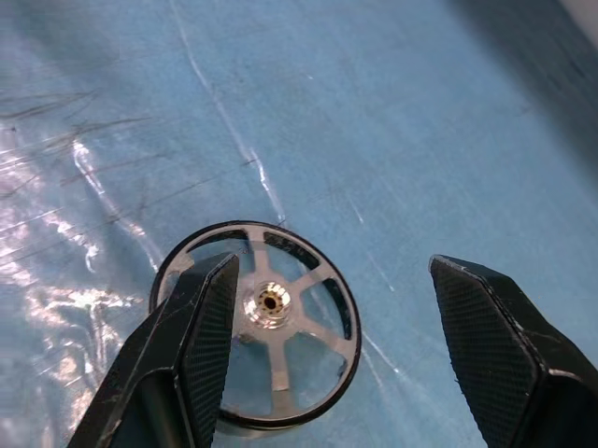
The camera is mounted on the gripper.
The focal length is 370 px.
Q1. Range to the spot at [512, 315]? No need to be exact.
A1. 7 centimetres

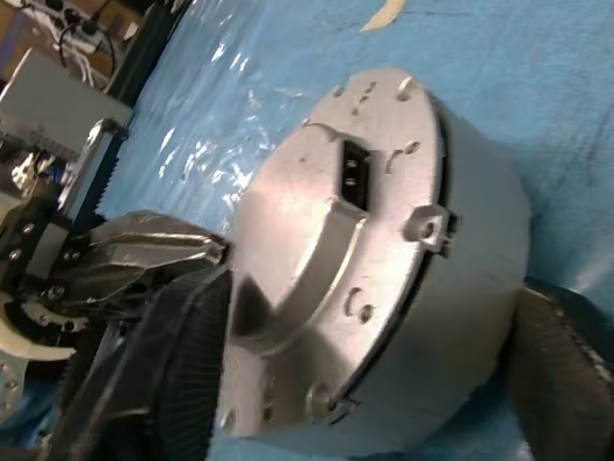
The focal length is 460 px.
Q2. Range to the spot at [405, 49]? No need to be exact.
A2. 18 centimetres

